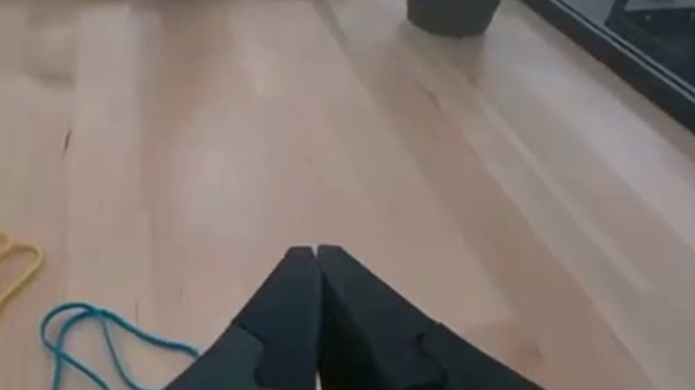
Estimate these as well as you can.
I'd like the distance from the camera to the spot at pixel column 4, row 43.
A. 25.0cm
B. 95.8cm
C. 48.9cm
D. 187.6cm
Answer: C
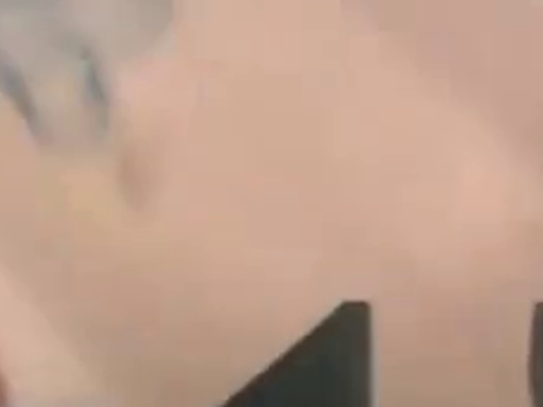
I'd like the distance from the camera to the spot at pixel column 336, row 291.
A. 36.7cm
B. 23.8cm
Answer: B
